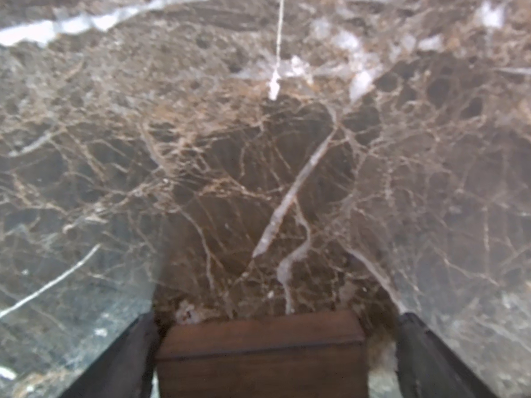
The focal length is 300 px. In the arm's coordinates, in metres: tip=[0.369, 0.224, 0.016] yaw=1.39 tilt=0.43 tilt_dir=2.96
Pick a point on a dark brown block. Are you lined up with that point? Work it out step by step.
Dark brown block: at (263, 374)
Where the gripper would land: (277, 332)
Offset right in the picture ≈ -0.004 m
Offset up in the picture ≈ -0.004 m
Picture right, in the arm's axes = (cos(yaw), sin(yaw)) = (cos(1.39), sin(1.39)) = (0.180, 0.984)
Picture up, in the arm's axes = (-sin(yaw), cos(yaw)) = (-0.984, 0.180)
Move = offset right * picture right + offset up * picture up = -0.004 * (0.180, 0.984) + (-0.004) * (-0.984, 0.180) = (0.003, -0.005) m
New position = tip + move = (0.369, 0.224) + (0.003, -0.005) = (0.372, 0.219) m
Distance to move = sqrt(0.003^2 + (-0.005)^2) = 0.006 m
Lined up (within 0.02 m)? 0.006 < 0.02, so yes
